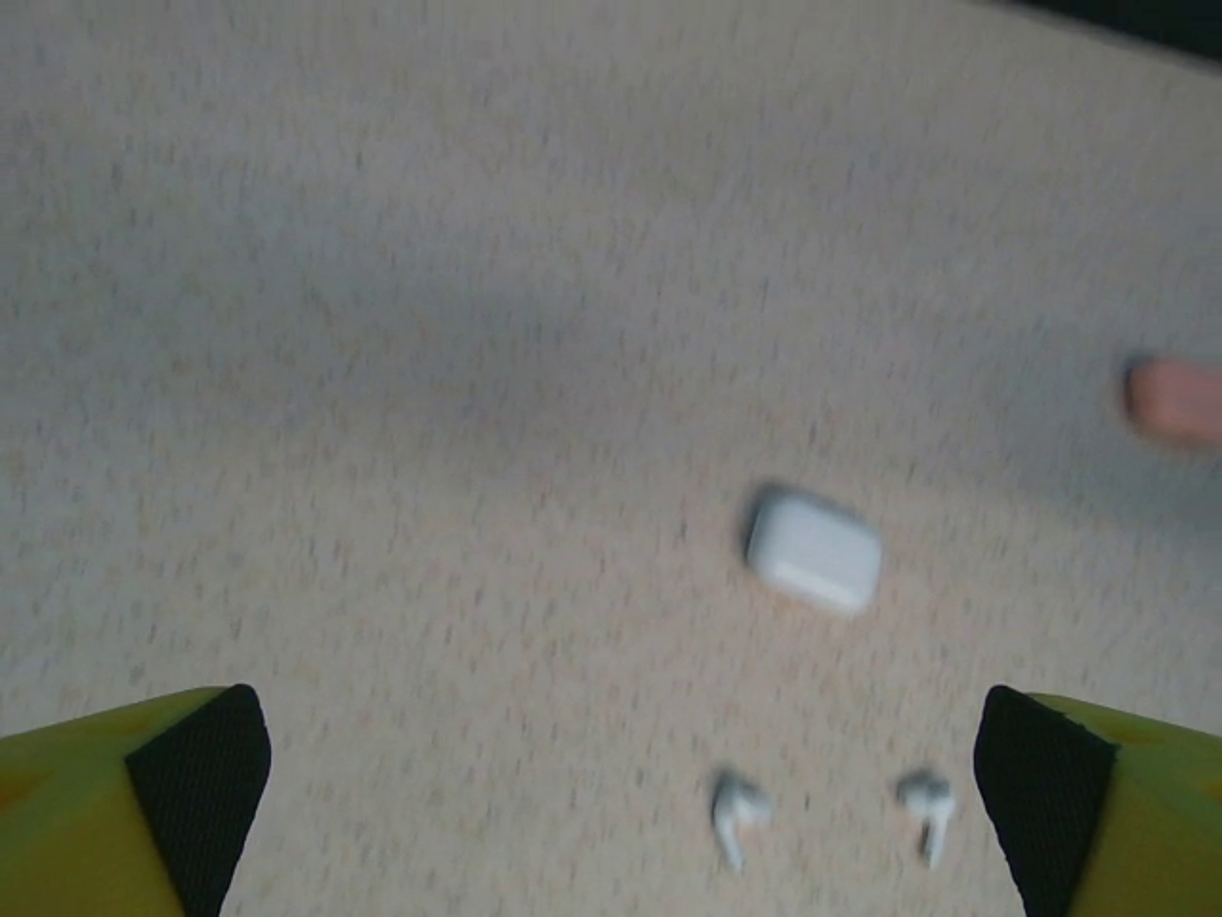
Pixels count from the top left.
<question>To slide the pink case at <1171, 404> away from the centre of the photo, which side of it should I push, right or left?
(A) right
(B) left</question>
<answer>B</answer>
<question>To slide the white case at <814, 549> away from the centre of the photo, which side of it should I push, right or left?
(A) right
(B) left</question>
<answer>B</answer>
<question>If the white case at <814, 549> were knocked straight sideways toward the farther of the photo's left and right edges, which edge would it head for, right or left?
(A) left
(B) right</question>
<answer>A</answer>
